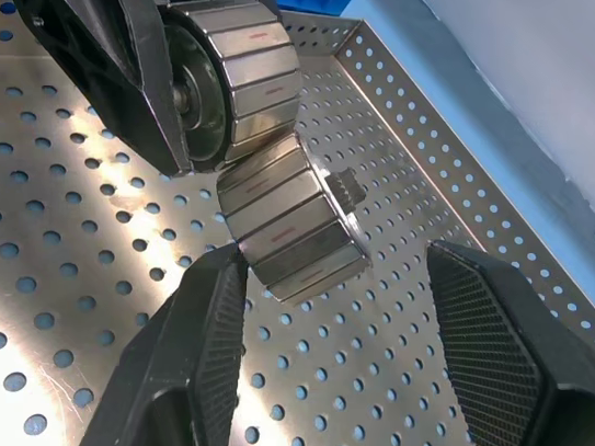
Operator: I'm wondering how far the surface at (570, 356) is from the surface at (572, 231).
Robot: approx. 49.3 cm
Operator: Range to the surface at (254, 66)?
Robot: approx. 8.8 cm
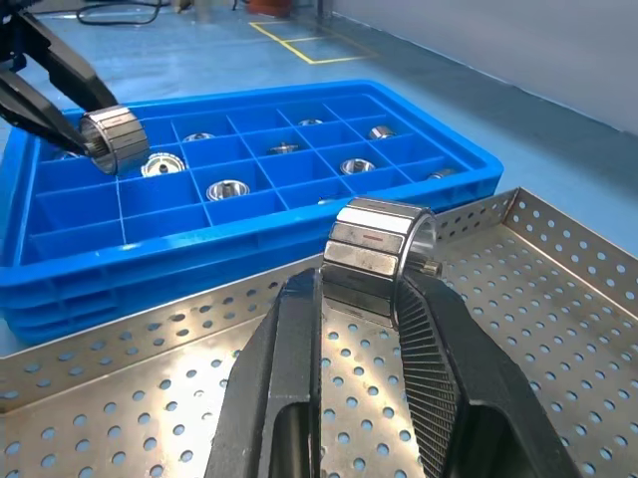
Operator: I'm wondering how far the surface at (15, 293) is from the surface at (601, 394).
Robot: approx. 35.0 cm
Operator: Range to the surface at (498, 130)?
Robot: approx. 53.5 cm
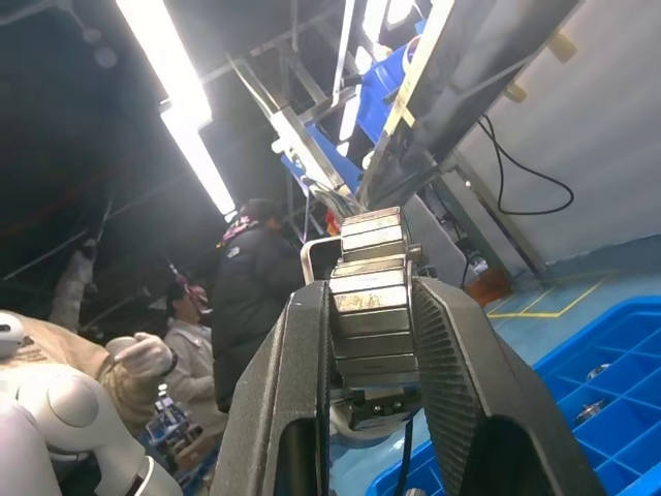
Operator: I'm wondering how far the surface at (123, 474) is from the surface at (422, 368).
Robot: approx. 31.5 cm
Operator: Range to the surface at (352, 282)?
Robot: approx. 10.6 cm
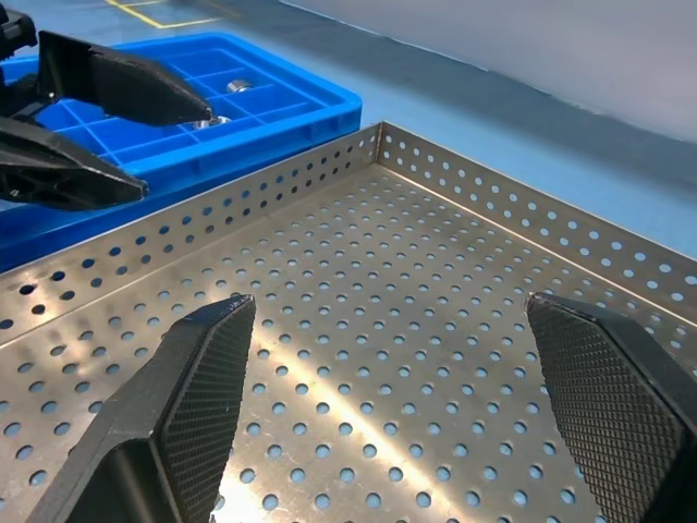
Operator: I'm wondering how far the surface at (194, 271) is from the surface at (173, 417).
Robot: approx. 23.3 cm
Operator: Range to the surface at (312, 487)?
Robot: approx. 19.0 cm
